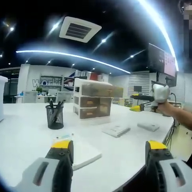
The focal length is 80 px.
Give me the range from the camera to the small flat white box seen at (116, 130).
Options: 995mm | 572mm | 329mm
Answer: 329mm
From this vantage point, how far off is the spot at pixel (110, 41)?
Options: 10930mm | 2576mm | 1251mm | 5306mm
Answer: 2576mm
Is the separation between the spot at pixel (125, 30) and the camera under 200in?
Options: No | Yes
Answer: Yes
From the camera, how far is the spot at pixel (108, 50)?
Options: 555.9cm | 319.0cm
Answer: 319.0cm
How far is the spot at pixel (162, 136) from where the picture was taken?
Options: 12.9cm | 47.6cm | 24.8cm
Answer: 24.8cm
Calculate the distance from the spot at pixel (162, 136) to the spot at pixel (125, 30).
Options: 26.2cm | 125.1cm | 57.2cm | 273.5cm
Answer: 273.5cm
